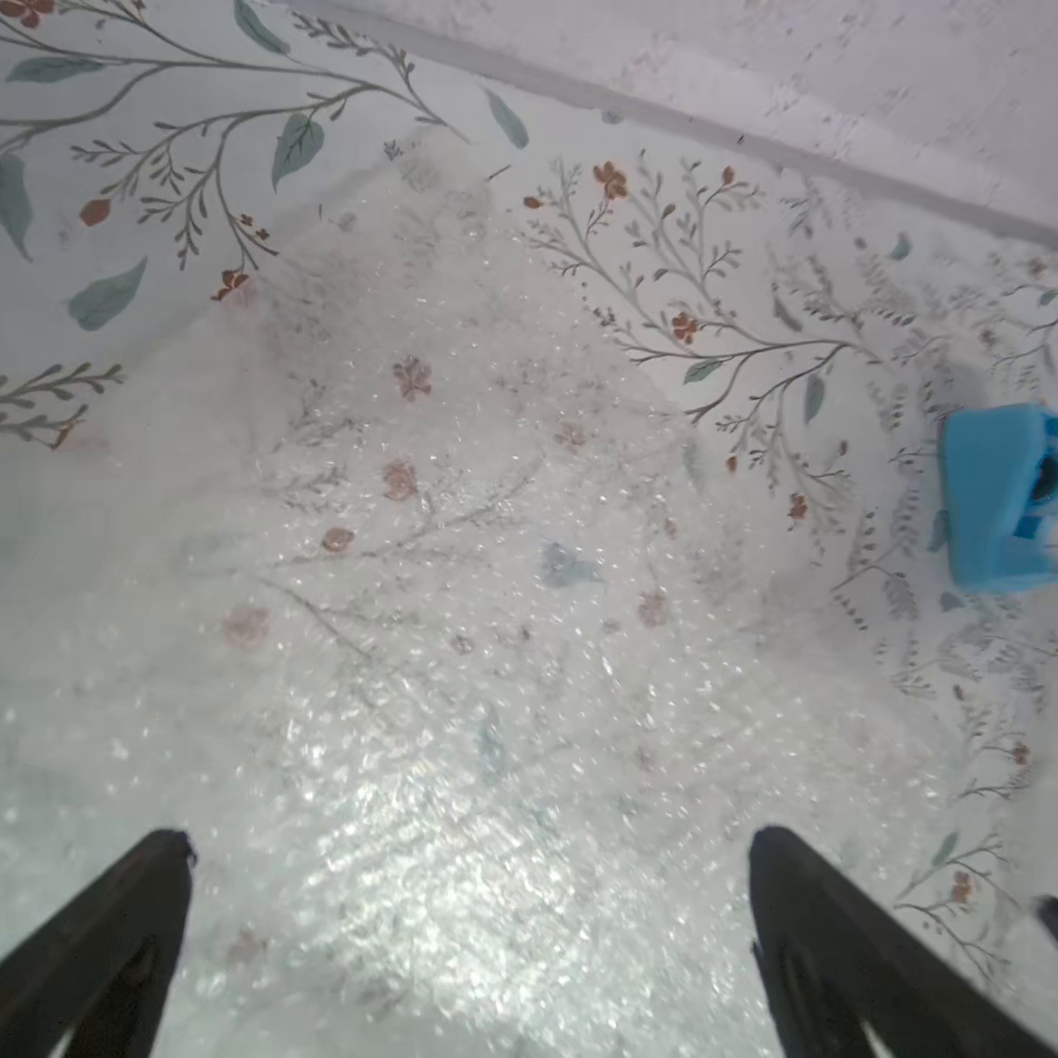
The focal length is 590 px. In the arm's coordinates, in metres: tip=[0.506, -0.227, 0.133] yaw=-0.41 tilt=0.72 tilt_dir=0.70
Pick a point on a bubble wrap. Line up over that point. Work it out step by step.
Bubble wrap: pixel (364, 614)
Where the gripper would land: (374, 735)
Error right in the picture ≈ -0.005 m
Error up in the picture ≈ 0.039 m
Picture right, in the arm's axes = (cos(yaw), sin(yaw)) = (cos(-0.41), sin(-0.41)) = (0.917, -0.399)
Picture up, in the arm's axes = (-sin(yaw), cos(yaw)) = (0.399, 0.917)
Move = error right × picture right + error up × picture up = -0.005 × (0.917, -0.399) + 0.039 × (0.399, 0.917) = (0.011, 0.038) m
New position = tip + move = (0.506, -0.227) + (0.011, 0.038) = (0.517, -0.189) m
Distance to move = √(0.011² + 0.038²) = 0.040 m
Lined up before moving (within 0.02 m)? 0.040 ≥ 0.02, so no
